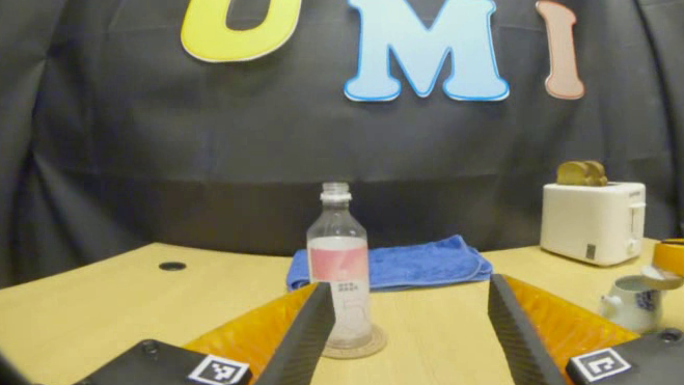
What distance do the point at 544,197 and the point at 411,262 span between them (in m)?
0.340

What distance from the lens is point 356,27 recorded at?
0.660 m

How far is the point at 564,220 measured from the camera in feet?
1.852

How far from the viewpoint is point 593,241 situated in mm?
471

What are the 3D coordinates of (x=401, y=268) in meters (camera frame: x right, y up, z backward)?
(0.100, -0.156, -0.575)

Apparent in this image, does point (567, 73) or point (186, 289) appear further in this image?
point (567, 73)

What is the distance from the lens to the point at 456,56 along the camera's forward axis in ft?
2.124

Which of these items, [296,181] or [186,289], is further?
[296,181]

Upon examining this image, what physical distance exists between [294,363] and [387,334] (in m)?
0.311

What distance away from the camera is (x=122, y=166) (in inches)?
28.09

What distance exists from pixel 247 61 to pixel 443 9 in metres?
0.481

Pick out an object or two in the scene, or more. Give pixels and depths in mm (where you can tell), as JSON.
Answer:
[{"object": "clear capless water bottle", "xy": [339, 273]}, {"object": "folded blue towel", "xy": [400, 266], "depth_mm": 585}, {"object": "teapot lid", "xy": [664, 282], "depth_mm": 198}, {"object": "round coaster", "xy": [356, 352], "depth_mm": 325}, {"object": "small pale teapot", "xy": [630, 306], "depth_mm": 228}, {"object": "white toaster", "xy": [594, 222], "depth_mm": 470}]

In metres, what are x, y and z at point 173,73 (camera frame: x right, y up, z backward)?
(-0.423, 0.300, -0.684)

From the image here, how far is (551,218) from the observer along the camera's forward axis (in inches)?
23.91

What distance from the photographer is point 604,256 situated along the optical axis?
44.6 cm

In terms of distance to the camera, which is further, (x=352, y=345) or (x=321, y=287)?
(x=352, y=345)

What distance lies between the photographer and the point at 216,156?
69.9 centimetres

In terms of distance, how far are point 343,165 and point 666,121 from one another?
100.2cm
